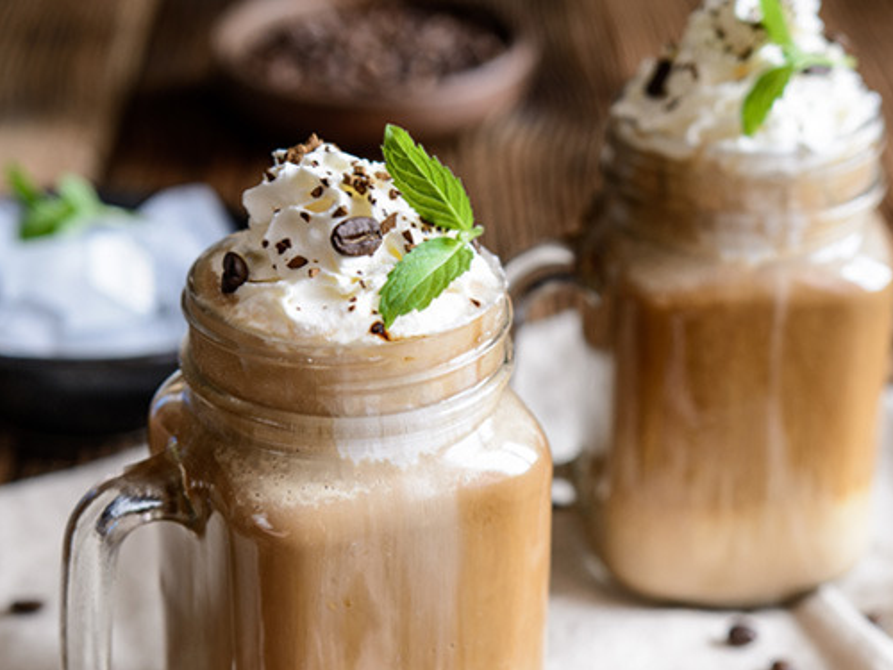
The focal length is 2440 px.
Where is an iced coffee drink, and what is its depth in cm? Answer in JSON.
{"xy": [349, 531], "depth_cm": 53.5}
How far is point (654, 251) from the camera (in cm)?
63.6
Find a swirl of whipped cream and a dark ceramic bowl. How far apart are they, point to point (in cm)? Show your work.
Swirl of whipped cream: pixel (334, 276), depth ≈ 53.2 cm
Dark ceramic bowl: pixel (33, 379), depth ≈ 71.4 cm
Gap across the image ≈ 10.7 cm
Depth gap = 71.4 − 53.2 = 18.2 cm
Total distance = √(gap across the image² + depth gap²) = √(10.7² + 18.2²) = 21.1 cm
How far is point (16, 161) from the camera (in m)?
0.949
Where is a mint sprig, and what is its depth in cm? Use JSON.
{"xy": [436, 211], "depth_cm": 53.8}
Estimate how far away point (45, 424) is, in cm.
74.2
